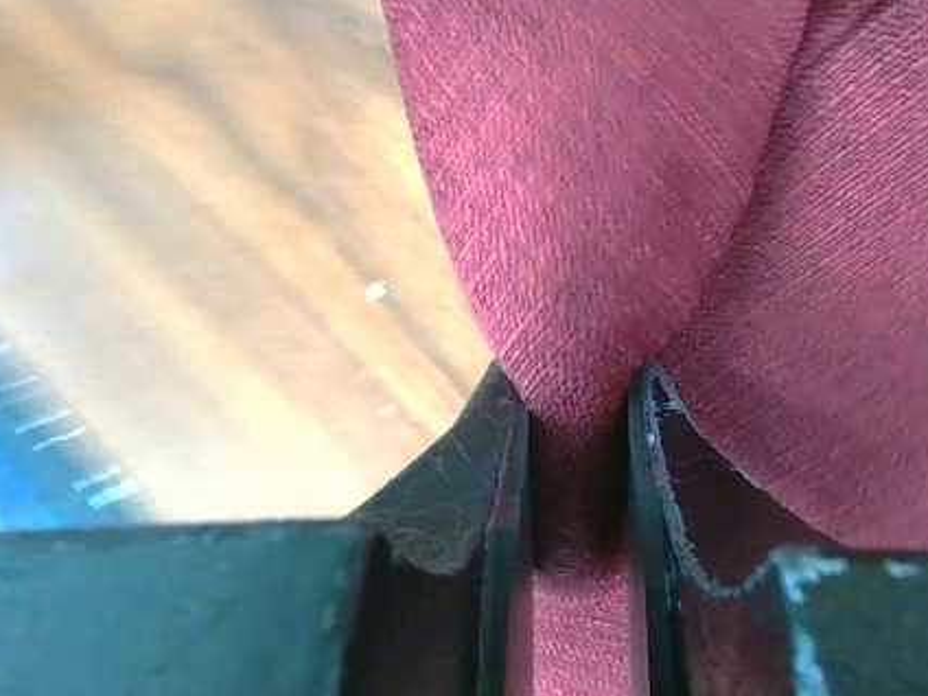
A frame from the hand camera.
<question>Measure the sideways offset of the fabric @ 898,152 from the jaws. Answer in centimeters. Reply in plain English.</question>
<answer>Probably 4.3 cm right.</answer>
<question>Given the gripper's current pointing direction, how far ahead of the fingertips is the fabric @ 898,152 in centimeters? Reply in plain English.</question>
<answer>Around 0.5 cm to go.</answer>
